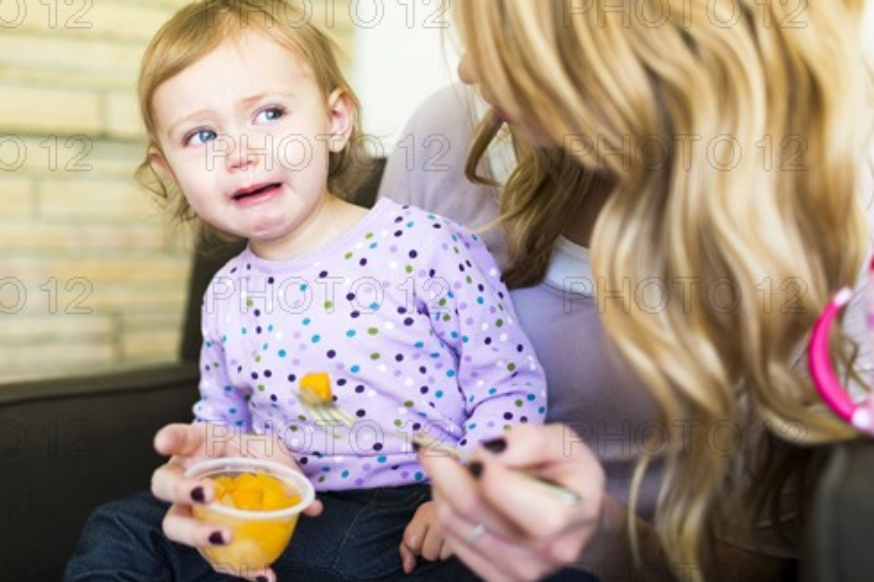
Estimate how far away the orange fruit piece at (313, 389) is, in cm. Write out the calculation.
Opposite edges: (298, 387), (332, 387)
True size ≈ 3.0 cm
Apparent size = 332 − 298 = 34 px
Focal length ≈ 1030 px
Distance = focal length × true size / apparent size = 1030 × 3.0 / 34 = 90.9 cm
